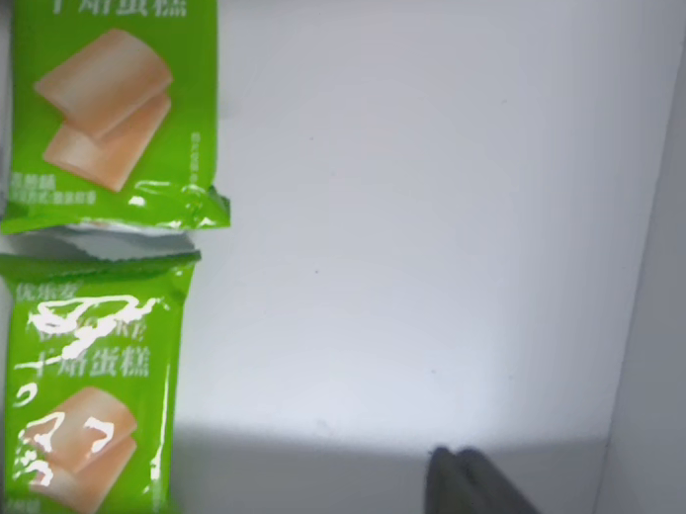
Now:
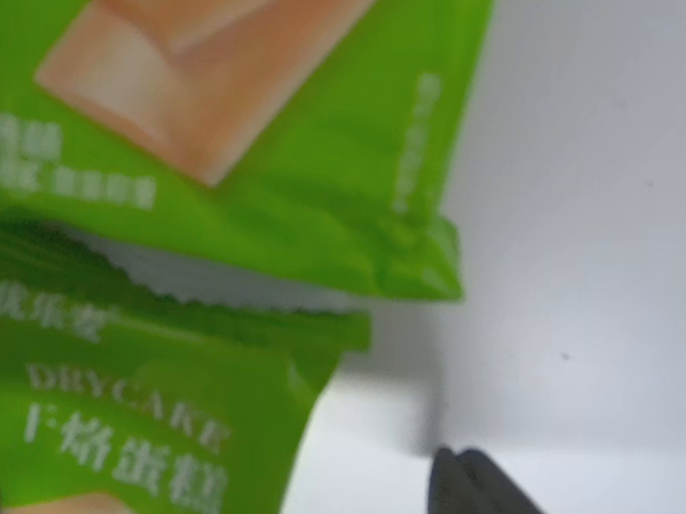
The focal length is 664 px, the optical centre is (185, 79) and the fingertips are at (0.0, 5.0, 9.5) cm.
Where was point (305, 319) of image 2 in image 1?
[173, 257]
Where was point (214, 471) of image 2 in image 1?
[142, 350]
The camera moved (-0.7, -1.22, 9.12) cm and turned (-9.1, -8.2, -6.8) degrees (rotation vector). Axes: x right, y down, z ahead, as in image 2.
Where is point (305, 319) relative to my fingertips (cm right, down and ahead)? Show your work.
Match in image 1: (173, 257)
Lens distortion: small
Corrected for the turn = (173, 257) rotated by (9.1, 8.2, 6.8) degrees = (253, 151)
Parallax in y = 151 − 319 = -168 px
Pixels from centre = 151 − 79 = 72 px
Depth = (focal length × move down − pixels from centre × move ahead) / parallax = (664 × (-1.22) − 72 × 9.12) / (-168) = (-810.08 − 656.64) / (-168) = -1466.72 / (-168) = 8.7 cm
Right of the camera ≈ 1.6 cm
Down from the camera ≈ 2.9 cm
Offset = (right, down, depth) − fingertips = (1.6, 2.9, 8.7) − (0.0, 5.0, 9.5) = (1.6, -2.1, -0.8) cm
Would the fingertips close on that exact spot? no
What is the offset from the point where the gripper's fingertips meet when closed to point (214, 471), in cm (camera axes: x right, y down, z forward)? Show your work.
Match in image 1: (142, 350)
Lens distortion: small
Corrected for the turn = (142, 350) rotated by (9.1, 8.2, 6.8) degrees = (213, 232)
Parallax in y = 232 − 471 = -239 px
Pixels from centre = 232 − 79 = 153 px
Depth = (focal length × move down − pixels from centre × move ahead) / parallax = (664 × (-1.22) − 153 × 9.12) / (-239) = (-810.08 − 1395.36) / (-239) = -2205.44 / (-239) = 9.2 cm
Right of the camera ≈ 0.4 cm
Down from the camera ≈ 5.1 cm
Offset = (right, down, depth) − fingertips = (0.4, 5.1, 9.2) − (0.0, 5.0, 9.5) = (0.4, 0.1, -0.3) cm
Would the fingertips close on that exact spot? yes
